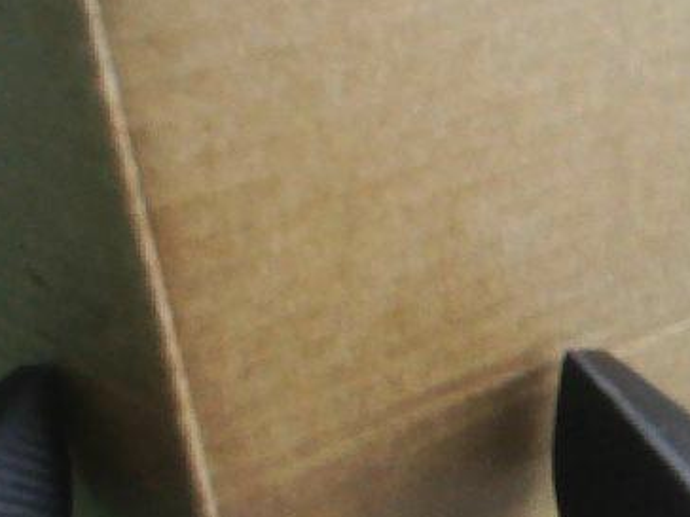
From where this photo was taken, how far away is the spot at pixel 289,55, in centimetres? 9.5 centimetres
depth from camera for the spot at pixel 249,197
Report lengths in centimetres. 9.6 centimetres
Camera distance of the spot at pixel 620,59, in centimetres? 12.3 centimetres
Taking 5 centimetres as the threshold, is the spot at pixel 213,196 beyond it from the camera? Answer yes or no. yes
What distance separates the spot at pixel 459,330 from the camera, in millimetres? 119 millimetres
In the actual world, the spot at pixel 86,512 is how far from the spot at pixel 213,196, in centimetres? 6.0 centimetres
